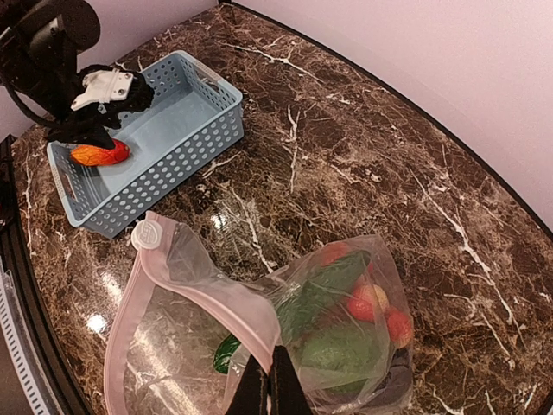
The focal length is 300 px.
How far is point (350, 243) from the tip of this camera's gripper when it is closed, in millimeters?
296

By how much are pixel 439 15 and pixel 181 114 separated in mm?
462

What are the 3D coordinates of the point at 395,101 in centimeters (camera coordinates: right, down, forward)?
(22.7, -19.1, 47.5)

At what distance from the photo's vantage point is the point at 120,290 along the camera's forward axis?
0.372 metres

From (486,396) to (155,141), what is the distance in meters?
0.641

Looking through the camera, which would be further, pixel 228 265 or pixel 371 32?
pixel 371 32

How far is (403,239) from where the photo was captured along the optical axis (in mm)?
369

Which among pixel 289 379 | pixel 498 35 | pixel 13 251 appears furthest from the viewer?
pixel 13 251

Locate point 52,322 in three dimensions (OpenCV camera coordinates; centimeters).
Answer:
(-33.8, 17.8, 35.4)

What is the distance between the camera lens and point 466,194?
0.388 meters

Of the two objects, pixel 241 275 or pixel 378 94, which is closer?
pixel 241 275

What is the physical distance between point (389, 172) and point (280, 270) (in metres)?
0.216

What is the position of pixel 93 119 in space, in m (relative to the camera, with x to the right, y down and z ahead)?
(-0.210, -0.106, 0.304)

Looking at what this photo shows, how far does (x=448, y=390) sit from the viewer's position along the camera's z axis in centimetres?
27.7

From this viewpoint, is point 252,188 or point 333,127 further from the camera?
point 333,127

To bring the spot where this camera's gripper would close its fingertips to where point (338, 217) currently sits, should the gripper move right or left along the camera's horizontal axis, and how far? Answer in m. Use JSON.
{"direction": "right", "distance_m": 0.094}

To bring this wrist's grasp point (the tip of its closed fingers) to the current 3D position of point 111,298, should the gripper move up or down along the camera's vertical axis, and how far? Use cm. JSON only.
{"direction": "down", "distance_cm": 7.7}

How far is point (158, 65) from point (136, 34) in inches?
11.51

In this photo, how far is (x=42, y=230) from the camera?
16.79 inches

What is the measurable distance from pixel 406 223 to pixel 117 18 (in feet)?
2.523

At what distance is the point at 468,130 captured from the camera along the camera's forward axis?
1.373 ft

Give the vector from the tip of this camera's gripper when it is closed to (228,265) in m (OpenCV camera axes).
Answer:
(-0.052, 0.023, 0.283)

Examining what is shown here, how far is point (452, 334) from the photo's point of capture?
0.307m

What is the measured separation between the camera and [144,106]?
0.307 meters

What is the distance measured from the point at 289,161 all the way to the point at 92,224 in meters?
0.295

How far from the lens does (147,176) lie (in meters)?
0.366

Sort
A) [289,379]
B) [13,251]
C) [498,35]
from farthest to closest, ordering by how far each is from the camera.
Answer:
[13,251] → [498,35] → [289,379]
